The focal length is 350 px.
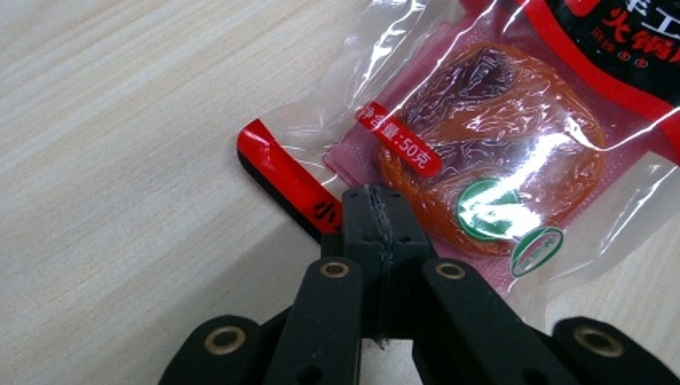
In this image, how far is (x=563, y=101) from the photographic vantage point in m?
0.10

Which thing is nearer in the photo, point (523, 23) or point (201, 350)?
point (201, 350)

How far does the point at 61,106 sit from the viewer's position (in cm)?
11.0

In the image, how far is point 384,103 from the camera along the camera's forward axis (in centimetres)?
10.8

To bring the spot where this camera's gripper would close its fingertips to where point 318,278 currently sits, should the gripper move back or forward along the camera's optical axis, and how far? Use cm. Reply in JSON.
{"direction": "back", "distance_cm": 4.4}

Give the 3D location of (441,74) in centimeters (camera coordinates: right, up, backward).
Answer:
(3.2, 3.6, -10.7)

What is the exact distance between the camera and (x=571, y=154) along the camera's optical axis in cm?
9.7

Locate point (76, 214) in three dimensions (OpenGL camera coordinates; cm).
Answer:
(-7.7, -0.7, -10.1)

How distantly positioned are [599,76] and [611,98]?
0.01m

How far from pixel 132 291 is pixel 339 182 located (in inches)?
2.61

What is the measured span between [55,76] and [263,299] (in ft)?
0.33

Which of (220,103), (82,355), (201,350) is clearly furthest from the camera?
(220,103)

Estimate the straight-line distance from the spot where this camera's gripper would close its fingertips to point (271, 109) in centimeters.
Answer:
5.0

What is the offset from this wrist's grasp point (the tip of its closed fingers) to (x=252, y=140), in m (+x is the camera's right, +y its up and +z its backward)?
(-0.039, 0.024, -0.001)

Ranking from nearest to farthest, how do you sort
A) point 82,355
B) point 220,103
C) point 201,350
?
point 201,350 < point 82,355 < point 220,103

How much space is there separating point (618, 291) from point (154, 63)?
0.18m

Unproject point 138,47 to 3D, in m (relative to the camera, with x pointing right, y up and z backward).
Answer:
(-0.070, 0.051, -0.121)

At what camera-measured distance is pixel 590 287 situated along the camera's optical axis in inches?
4.19

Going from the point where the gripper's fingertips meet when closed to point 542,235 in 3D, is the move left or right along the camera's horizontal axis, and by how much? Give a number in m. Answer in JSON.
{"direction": "right", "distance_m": 0.046}

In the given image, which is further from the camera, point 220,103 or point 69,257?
point 220,103

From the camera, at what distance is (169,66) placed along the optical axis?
4.74 inches

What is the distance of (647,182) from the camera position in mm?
108

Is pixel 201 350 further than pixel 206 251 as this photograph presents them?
No

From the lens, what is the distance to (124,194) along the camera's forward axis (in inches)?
4.14

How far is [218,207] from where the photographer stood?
10.9 cm

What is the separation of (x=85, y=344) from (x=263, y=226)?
0.183ft

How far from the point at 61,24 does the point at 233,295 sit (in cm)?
11.1
